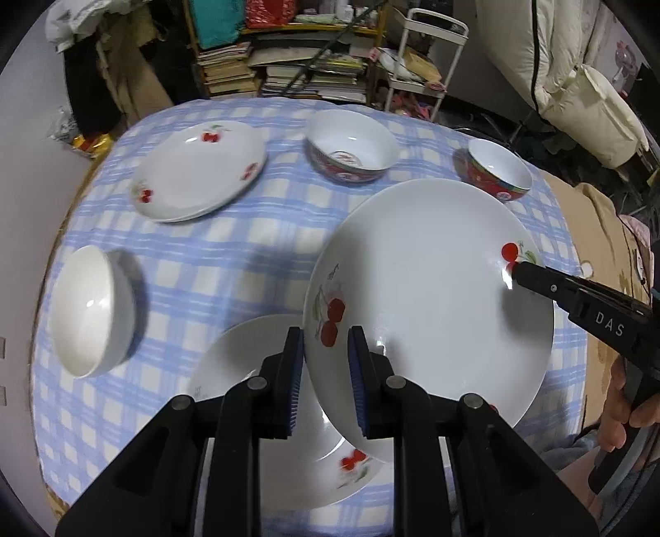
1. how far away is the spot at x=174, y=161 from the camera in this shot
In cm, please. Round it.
Approx. 30 cm.
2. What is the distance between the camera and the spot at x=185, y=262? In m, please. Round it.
Approx. 0.24 m.
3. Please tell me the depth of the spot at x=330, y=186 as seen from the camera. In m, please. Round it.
Approx. 0.29 m.
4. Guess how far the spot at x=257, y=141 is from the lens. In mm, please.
Approx. 294 mm.
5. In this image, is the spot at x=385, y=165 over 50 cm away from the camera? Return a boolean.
False
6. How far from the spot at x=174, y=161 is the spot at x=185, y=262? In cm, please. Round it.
Approx. 18 cm.
